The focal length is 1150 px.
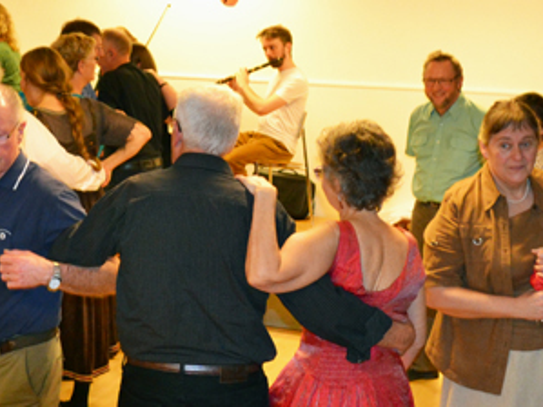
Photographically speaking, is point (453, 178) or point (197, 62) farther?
point (197, 62)

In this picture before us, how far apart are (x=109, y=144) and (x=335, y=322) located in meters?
2.60

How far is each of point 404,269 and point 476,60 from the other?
247 inches

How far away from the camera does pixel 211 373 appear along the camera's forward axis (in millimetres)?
2613

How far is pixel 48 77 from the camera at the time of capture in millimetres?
4548

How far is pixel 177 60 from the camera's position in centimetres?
965

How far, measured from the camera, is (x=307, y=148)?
940 centimetres

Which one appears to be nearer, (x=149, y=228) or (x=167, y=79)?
(x=149, y=228)

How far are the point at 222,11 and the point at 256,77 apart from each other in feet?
2.05

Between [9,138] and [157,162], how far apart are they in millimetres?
2810

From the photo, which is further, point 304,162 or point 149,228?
point 304,162

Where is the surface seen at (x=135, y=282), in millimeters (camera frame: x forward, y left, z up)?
(2634, 313, -182)

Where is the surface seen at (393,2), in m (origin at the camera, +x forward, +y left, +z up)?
(8.97, -0.92, 1.53)

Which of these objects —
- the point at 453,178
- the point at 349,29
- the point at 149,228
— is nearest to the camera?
the point at 149,228

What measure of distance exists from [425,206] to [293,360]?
2.80m

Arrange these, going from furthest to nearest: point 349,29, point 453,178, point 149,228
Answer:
1. point 349,29
2. point 453,178
3. point 149,228

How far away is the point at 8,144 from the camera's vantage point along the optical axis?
2.98 metres

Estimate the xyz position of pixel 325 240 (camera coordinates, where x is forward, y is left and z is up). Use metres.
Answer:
(2.66, -0.12, -0.08)

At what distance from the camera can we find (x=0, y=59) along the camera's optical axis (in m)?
6.03

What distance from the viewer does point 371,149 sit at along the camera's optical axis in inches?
106

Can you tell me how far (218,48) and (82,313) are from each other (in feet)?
17.6

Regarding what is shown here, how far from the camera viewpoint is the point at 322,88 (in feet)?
30.4

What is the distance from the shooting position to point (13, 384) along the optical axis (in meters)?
2.98
